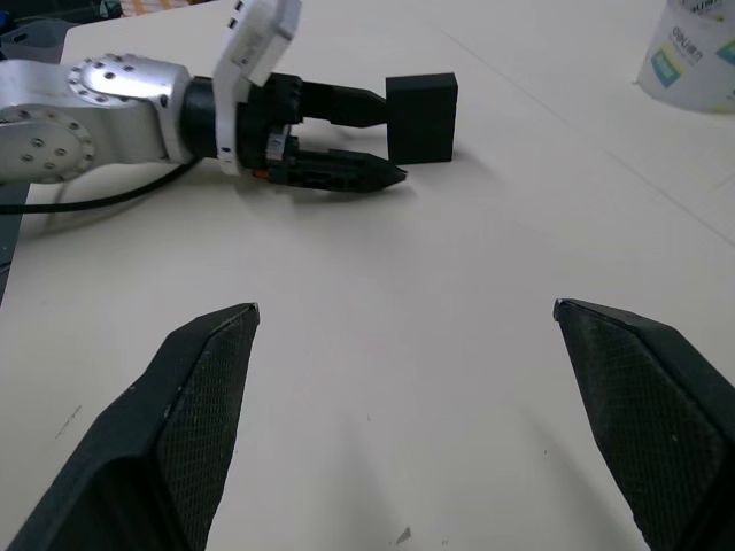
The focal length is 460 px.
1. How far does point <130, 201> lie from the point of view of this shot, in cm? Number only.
30.1
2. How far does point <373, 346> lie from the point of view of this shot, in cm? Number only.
22.0
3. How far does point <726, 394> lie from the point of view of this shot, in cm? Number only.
6.3
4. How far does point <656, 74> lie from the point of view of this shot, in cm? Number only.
36.2
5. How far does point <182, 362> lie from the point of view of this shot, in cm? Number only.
7.0
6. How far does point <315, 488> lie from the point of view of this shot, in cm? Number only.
17.7
